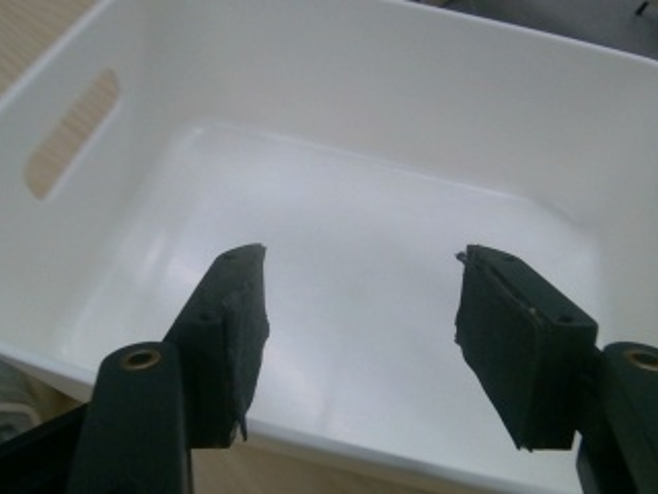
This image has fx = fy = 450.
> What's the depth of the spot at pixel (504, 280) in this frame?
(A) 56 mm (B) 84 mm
(B) 84 mm
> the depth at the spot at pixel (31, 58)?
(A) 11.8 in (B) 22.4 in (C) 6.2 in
(A) 11.8 in
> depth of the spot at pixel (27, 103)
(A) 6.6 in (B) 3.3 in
(A) 6.6 in
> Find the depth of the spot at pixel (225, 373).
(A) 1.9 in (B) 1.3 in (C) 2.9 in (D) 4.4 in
(C) 2.9 in
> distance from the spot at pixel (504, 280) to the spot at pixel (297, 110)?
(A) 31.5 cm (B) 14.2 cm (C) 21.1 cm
(C) 21.1 cm
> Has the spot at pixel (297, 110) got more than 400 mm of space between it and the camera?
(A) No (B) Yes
(A) No
